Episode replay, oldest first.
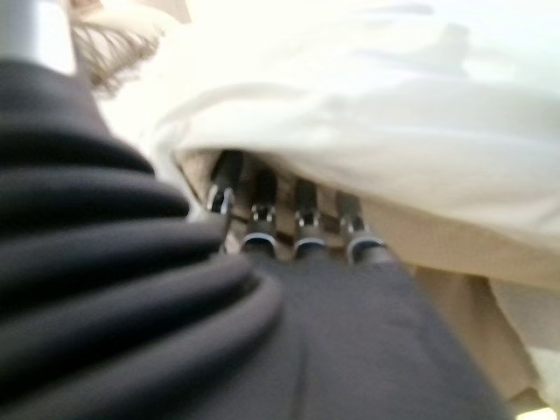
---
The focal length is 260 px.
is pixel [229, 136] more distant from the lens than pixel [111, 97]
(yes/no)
no

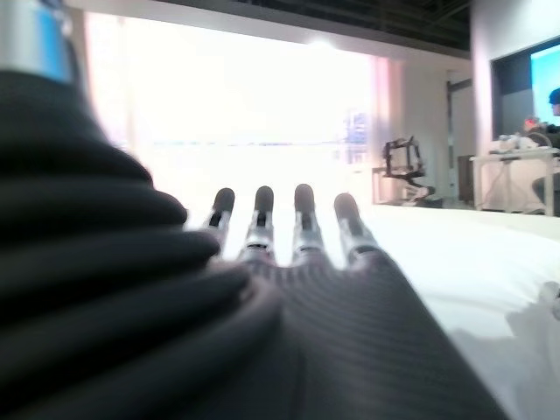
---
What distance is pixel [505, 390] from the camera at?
17.4 centimeters

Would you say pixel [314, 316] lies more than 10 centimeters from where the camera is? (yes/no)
no

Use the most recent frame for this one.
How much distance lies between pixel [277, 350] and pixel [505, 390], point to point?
22.6 centimeters

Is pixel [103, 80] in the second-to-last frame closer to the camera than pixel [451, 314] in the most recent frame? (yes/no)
no

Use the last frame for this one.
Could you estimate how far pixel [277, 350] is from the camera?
5.2 centimeters

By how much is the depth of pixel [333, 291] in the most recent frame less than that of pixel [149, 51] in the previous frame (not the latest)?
76.4 centimeters

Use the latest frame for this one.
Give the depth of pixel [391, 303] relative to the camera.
6.2 centimeters

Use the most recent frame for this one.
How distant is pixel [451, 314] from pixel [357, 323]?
25.9 centimeters

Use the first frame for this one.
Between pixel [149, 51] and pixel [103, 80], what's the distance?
22.1 centimeters

